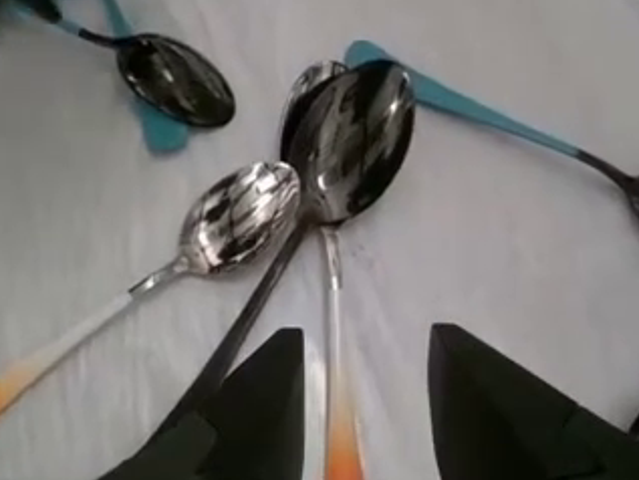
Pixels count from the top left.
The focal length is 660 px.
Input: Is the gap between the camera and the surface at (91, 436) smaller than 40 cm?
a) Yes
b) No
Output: a
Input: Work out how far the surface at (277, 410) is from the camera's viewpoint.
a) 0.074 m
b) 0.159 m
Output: a
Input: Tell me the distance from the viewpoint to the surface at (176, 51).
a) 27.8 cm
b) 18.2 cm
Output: a
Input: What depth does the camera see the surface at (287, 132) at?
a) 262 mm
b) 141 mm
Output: a
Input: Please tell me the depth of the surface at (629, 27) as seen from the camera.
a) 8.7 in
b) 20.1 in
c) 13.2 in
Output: c
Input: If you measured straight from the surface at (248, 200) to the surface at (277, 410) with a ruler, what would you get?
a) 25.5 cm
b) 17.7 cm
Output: b
